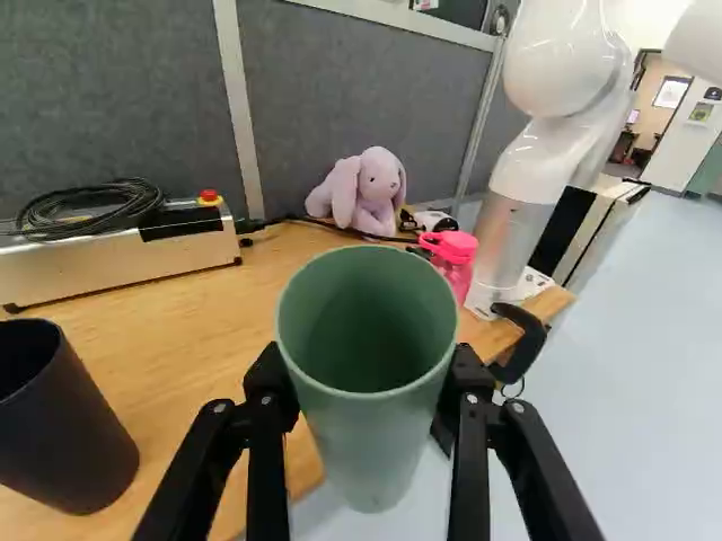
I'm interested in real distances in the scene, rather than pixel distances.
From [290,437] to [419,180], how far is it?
937mm

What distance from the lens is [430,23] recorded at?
0.71 meters

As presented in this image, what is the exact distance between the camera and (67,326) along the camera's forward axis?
38.2 centimetres

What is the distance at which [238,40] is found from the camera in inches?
20.13

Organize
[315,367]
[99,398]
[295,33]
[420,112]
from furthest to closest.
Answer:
[420,112] → [295,33] → [99,398] → [315,367]

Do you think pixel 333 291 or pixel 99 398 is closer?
pixel 333 291

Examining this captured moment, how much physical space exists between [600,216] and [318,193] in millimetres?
933

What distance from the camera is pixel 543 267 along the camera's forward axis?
110.5 cm

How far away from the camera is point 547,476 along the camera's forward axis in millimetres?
91

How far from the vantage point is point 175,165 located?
564 mm

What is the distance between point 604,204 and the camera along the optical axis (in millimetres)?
891

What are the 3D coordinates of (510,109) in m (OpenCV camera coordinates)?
(0.562, -0.697, 1.091)

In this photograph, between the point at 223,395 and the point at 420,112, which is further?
the point at 420,112

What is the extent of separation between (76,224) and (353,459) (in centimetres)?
50.5

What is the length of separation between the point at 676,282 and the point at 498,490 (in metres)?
2.49

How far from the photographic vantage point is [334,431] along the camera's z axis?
10.4cm

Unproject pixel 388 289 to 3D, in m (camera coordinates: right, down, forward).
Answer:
(0.009, 0.004, 0.148)

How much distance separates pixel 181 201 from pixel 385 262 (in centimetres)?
55.3

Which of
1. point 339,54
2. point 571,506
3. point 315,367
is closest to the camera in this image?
point 571,506

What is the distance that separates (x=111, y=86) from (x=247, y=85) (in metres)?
0.23

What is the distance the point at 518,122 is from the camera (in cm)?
116.2

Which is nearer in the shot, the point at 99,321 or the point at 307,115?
the point at 99,321

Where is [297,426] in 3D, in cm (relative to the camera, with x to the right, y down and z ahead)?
(-8.3, 16.3, 30.3)
